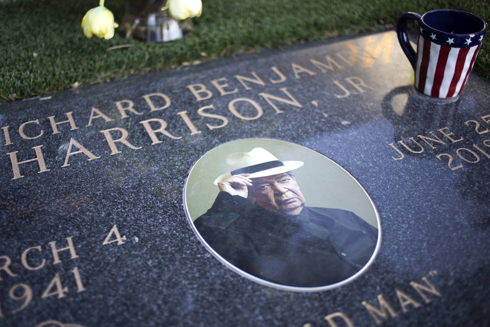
Setting the mug handle against the oval photo plaque, the bigger one is the oval photo plaque.
To fit around the american flag mug, the fingers should spread 4 inches.
Of the pair the oval photo plaque and the american flag mug, the one farther out is the american flag mug.
